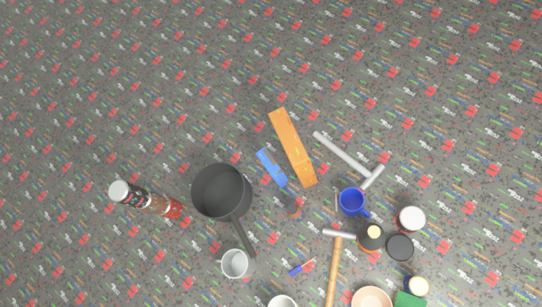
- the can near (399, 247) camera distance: 3.6 feet.
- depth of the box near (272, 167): 3.7 feet.
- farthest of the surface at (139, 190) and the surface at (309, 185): The surface at (309, 185).
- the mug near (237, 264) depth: 4.0 feet.
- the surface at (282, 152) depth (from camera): 4.3 feet.
